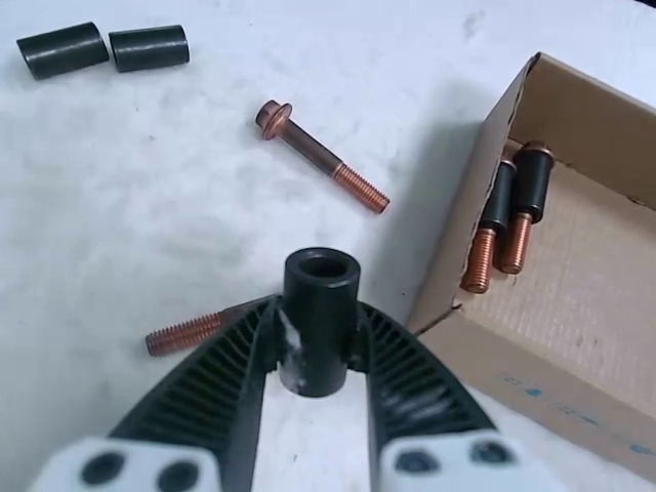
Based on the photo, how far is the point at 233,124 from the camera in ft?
0.748

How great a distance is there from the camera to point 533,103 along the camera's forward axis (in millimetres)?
238

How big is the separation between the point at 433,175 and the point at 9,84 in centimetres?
20.6

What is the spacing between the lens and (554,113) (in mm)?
238

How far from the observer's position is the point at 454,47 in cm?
28.9

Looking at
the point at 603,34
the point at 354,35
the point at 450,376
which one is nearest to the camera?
the point at 450,376

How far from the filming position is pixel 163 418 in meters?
0.086

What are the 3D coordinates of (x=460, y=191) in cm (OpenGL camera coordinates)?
(6.1, 2.8, -23.1)

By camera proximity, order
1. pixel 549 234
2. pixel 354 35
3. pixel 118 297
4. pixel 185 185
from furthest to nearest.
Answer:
pixel 354 35 > pixel 549 234 > pixel 185 185 > pixel 118 297

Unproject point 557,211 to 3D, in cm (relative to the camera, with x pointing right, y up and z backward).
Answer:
(11.6, 1.9, -24.6)

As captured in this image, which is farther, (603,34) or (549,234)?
(603,34)

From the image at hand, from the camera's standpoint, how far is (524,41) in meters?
0.307

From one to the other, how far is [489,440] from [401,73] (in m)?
0.233

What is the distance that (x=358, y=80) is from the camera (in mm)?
260

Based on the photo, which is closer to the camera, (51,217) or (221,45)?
(51,217)

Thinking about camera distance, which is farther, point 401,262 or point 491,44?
point 491,44

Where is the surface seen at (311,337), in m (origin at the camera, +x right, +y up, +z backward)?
(-0.007, -0.024, -0.120)

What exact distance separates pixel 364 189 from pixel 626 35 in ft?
0.868

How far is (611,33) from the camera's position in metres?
0.334

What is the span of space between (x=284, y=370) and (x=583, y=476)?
0.141 meters

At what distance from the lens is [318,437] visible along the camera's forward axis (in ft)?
0.567

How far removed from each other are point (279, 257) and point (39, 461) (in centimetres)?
11.0

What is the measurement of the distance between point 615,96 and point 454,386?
0.193 m
